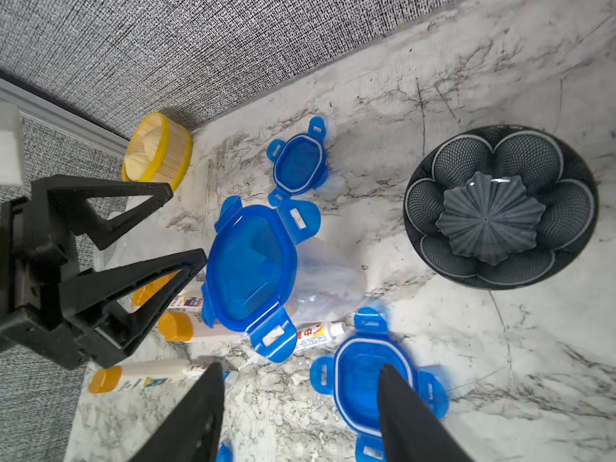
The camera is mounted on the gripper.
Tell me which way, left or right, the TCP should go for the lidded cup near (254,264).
Left.

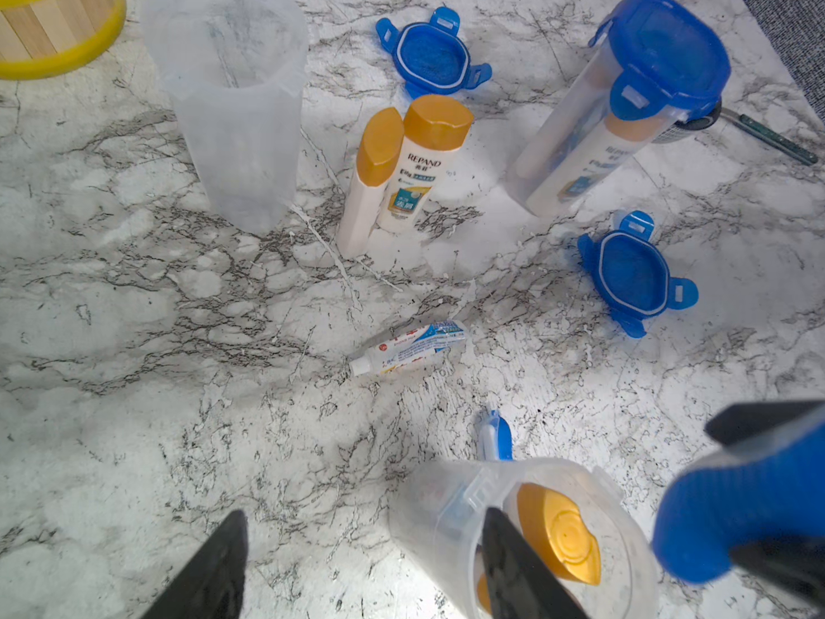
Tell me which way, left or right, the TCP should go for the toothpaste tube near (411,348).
Right.

